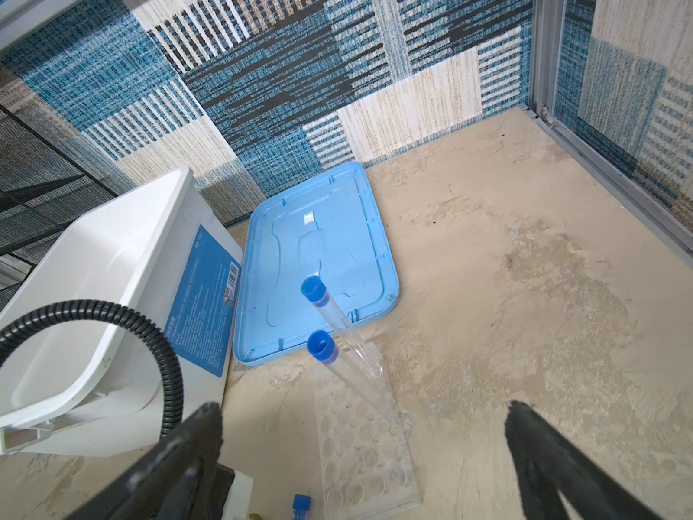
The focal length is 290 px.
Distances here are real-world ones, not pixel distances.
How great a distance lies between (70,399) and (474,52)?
645mm

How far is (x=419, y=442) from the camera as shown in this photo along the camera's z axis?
0.27m

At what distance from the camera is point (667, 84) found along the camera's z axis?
0.961 feet

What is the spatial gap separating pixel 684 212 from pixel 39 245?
111.3 cm

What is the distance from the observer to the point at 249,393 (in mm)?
384

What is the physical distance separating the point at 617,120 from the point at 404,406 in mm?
450

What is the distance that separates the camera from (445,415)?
0.28 meters

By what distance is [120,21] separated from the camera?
43.5cm

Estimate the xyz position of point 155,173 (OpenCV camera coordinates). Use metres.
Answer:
(-0.373, -0.160, 0.600)

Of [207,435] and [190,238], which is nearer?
[207,435]

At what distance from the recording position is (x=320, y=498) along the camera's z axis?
0.28m

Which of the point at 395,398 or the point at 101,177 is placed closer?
the point at 395,398

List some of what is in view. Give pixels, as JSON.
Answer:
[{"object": "clear rack", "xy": [367, 441]}]

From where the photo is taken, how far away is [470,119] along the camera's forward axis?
54.6cm

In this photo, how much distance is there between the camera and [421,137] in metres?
0.57

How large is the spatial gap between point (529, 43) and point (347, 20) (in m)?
0.30

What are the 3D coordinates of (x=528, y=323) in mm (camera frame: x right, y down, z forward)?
(190, 61, 292)

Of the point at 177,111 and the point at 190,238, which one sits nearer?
the point at 190,238
